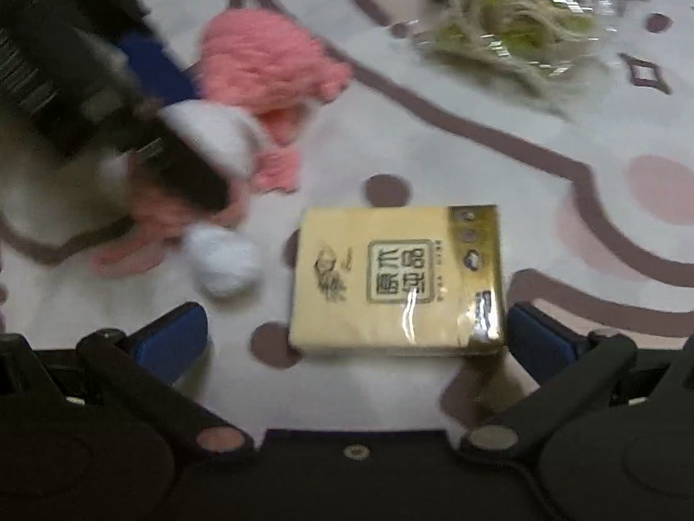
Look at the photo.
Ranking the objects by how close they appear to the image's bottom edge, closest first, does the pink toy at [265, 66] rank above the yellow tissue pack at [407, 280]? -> no
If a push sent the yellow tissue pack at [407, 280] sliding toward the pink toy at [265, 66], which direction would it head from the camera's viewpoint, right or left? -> left
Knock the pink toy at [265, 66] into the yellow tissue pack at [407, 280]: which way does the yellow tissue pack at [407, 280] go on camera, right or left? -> right
